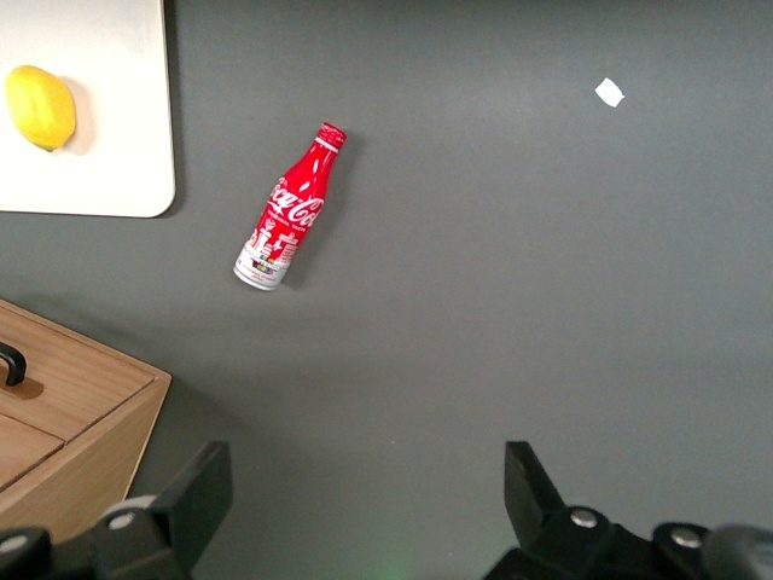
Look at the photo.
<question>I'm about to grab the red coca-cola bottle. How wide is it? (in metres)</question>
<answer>approximately 0.051 m</answer>
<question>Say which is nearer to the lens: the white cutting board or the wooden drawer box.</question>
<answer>the wooden drawer box</answer>
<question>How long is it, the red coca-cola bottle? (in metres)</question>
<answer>approximately 0.184 m</answer>
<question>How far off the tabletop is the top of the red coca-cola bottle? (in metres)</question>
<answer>approximately 0.050 m</answer>
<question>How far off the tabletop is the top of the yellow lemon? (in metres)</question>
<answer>approximately 0.052 m</answer>
